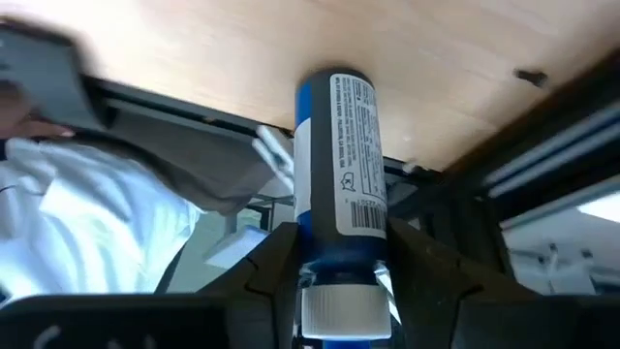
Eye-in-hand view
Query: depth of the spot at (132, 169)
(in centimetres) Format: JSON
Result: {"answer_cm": 55.6}
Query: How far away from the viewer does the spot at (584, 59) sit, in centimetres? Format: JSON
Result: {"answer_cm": 12.0}
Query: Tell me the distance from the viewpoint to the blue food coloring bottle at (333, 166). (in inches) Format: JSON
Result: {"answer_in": 4.1}
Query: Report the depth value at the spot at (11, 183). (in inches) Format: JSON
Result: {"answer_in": 21.8}
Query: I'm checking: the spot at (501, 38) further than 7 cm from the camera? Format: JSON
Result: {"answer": true}
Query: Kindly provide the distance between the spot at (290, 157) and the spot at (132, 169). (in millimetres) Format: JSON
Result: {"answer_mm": 502}
